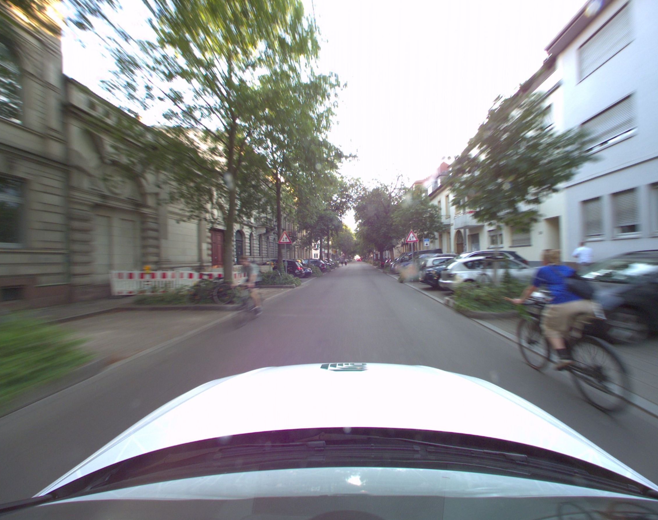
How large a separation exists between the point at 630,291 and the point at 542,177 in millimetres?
4275

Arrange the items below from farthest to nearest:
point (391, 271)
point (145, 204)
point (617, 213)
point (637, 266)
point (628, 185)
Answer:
point (391, 271)
point (145, 204)
point (617, 213)
point (628, 185)
point (637, 266)

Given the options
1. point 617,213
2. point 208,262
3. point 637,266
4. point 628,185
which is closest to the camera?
point 637,266

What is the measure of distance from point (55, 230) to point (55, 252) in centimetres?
74

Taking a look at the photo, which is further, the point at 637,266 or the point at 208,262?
the point at 208,262

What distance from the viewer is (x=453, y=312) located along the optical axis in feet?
25.6

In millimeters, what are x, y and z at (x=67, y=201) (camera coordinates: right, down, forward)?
(-9208, -2058, 10336)

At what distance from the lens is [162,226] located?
14.8 meters

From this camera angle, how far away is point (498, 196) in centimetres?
695

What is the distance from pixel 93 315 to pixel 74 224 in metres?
3.99

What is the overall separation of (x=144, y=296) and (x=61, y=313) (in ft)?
7.06

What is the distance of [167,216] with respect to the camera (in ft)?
50.7

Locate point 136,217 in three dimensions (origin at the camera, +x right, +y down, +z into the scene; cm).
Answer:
(-912, -201, 1383)

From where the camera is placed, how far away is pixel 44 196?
9.59 meters

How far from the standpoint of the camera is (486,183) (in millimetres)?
7232

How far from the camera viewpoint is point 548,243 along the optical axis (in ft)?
45.5

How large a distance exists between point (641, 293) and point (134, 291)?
14695 mm

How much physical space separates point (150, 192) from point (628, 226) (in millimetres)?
22026

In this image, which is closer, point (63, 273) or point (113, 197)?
point (63, 273)

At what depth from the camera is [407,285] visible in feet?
52.9

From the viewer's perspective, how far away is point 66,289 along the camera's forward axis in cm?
1019

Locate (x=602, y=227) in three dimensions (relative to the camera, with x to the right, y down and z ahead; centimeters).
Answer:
(1089, -127, 1068)
